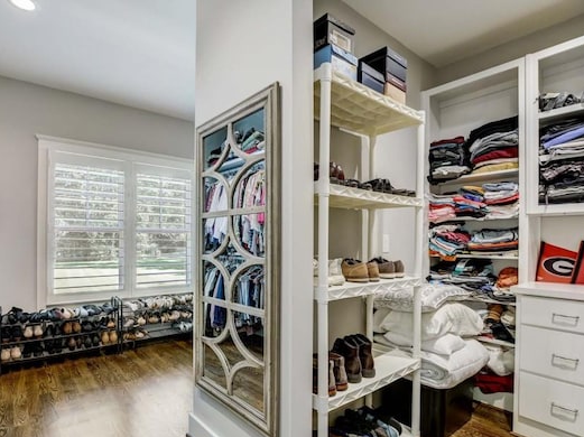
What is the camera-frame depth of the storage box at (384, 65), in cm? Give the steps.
Edge pixels: (364, 56), (405, 81)
Physical size across the view ≈ 25.4 cm
Size in the image = √((405 − 364)² + (81 − 56)²) = 48 px
Focal length ≈ 340 px
Distance from the camera = focal length × physical size ÷ size in the image = 340 × 25.4 ÷ 48 = 179.9 cm
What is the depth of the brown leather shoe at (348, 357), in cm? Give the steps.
Edge pixels: (337, 338), (360, 381)
Physical size across the view ≈ 24.4 cm
Size in the image = √((360 − 337)² + (381 − 338)²) = 49 px
Distance from the camera = focal length × physical size ÷ size in the image = 340 × 24.4 ÷ 49 = 169.3 cm
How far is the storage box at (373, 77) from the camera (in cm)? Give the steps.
Edge pixels: (359, 60), (383, 93)
Physical size across the view ≈ 20.3 cm
Size in the image = √((383 − 359)² + (93 − 60)²) = 41 px
Distance from the camera = focal length × physical size ÷ size in the image = 340 × 20.3 ÷ 41 = 168.3 cm
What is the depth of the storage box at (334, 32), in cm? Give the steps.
Edge pixels: (313, 32), (355, 32)
Physical size across the view ≈ 19.1 cm
Size in the image = 355 − 313 = 42 px
Distance from the camera = focal length × physical size ÷ size in the image = 340 × 19.1 ÷ 42 = 154.6 cm
